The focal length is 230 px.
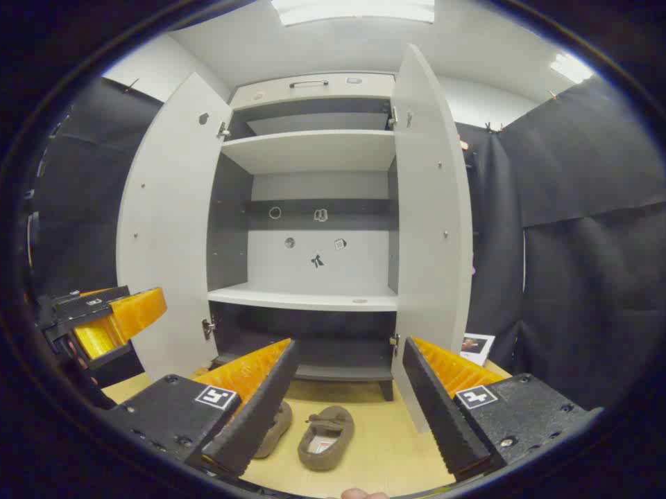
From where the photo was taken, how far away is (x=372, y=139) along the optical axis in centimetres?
50.1

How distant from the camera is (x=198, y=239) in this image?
18.02 inches

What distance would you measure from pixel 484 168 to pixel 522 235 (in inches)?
17.60

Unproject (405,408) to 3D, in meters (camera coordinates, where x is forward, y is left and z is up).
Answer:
(0.392, -0.171, -0.446)

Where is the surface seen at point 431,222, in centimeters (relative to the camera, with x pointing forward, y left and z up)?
(27.1, -12.8, 4.1)

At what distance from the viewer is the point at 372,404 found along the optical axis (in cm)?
42.9

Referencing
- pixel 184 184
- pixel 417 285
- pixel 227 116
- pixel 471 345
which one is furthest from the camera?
pixel 471 345

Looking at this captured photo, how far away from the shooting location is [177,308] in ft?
1.197

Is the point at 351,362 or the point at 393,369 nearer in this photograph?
the point at 393,369

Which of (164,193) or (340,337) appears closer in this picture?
(164,193)

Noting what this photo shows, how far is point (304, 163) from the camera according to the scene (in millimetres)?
667

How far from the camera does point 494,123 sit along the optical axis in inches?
35.43

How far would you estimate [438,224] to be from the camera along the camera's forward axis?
0.245 meters

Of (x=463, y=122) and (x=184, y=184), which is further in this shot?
(x=463, y=122)

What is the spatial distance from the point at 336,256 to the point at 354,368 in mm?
402

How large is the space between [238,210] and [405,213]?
530mm

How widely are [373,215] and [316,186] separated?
0.749ft

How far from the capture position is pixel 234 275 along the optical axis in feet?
2.164

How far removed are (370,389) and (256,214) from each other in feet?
2.446

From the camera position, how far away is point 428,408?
0.246 ft

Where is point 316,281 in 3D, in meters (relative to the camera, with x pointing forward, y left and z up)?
(0.735, 0.055, -0.122)

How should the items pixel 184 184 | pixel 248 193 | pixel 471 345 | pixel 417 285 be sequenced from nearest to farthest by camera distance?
pixel 417 285
pixel 184 184
pixel 471 345
pixel 248 193

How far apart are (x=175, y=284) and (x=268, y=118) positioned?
0.623 meters
